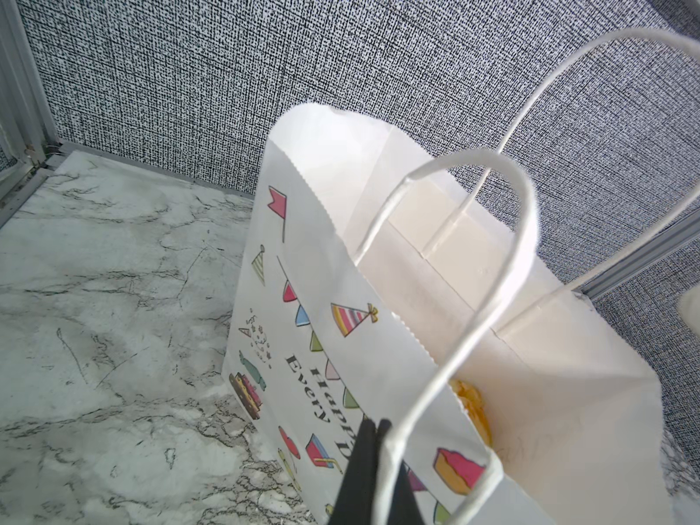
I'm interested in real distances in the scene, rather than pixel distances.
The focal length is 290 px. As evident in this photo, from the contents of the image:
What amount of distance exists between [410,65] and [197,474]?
1.569 ft

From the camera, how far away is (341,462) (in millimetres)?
156

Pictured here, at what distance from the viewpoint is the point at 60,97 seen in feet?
1.309

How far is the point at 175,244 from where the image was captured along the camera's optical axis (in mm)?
379

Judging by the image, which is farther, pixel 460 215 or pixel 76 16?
pixel 76 16

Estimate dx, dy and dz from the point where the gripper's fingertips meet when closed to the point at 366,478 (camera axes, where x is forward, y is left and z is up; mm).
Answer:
(-26, 3, 6)

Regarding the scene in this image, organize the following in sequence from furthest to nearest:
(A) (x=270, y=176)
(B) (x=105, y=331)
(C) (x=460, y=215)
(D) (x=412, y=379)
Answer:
(B) (x=105, y=331)
(C) (x=460, y=215)
(A) (x=270, y=176)
(D) (x=412, y=379)

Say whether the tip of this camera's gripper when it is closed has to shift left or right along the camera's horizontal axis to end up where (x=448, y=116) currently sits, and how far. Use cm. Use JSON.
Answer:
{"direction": "right", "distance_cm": 14.1}

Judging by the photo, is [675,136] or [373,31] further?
[675,136]

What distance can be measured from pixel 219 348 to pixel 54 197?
25.1cm

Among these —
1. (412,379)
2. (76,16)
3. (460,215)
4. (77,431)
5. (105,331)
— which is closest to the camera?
(412,379)

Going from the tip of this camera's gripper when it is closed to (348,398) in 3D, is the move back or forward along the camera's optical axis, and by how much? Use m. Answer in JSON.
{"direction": "forward", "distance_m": 0.031}

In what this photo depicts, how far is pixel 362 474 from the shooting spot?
0.068 metres

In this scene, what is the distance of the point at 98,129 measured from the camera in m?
0.424

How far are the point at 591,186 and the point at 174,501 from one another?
28.62 inches

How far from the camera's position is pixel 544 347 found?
0.634 ft

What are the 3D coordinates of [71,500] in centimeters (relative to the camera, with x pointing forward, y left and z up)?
(22.8, 20.4, -16.3)

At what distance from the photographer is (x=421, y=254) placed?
21.2 centimetres

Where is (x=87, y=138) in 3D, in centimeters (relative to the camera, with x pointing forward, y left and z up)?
(43.2, 35.6, 15.7)

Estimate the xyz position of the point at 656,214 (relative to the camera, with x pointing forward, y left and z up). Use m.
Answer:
(0.575, -0.653, 0.096)

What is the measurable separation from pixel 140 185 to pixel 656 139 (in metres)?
0.796

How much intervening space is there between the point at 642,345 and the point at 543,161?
535 millimetres

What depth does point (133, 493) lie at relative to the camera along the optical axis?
9.44 inches

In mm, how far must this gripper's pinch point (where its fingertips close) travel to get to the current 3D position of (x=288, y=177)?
93

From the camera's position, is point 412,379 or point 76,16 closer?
point 412,379

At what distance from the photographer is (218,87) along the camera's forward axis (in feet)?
1.304

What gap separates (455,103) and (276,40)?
0.247 m
